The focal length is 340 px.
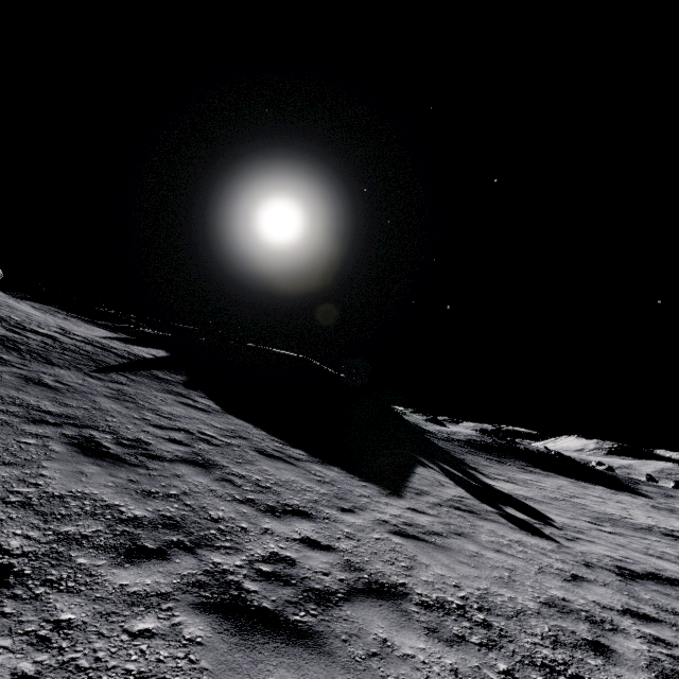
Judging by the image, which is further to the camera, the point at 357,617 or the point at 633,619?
the point at 633,619

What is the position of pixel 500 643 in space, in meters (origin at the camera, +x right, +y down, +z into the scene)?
(1.86, 3.51, 3.92)

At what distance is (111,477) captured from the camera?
197 inches

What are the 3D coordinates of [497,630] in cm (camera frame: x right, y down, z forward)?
(193, 357, 416)

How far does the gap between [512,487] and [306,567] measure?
55.3 feet

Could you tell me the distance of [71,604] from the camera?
2766 mm

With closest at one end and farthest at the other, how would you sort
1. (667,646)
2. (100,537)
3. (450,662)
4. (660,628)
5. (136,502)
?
(450,662) < (100,537) < (136,502) < (667,646) < (660,628)

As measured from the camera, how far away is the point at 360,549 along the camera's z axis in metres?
5.33

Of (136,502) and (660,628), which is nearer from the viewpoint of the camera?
(136,502)

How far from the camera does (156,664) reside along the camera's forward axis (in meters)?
2.47

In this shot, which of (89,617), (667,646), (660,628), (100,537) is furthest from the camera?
(660,628)

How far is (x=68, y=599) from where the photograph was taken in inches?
110

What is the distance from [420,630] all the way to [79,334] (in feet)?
71.6

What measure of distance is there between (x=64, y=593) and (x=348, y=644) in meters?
2.54

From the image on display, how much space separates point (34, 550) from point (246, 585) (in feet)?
6.70

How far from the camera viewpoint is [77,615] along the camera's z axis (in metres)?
2.68

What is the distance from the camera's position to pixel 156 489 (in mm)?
5125

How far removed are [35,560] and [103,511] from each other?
1.06 meters

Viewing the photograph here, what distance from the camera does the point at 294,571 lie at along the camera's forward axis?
4.17 metres

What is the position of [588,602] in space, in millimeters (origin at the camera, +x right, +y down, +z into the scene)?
(4257, 4493, 5809)

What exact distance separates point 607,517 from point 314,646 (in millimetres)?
18885

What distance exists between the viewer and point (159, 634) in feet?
8.93

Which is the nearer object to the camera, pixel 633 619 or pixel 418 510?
pixel 633 619
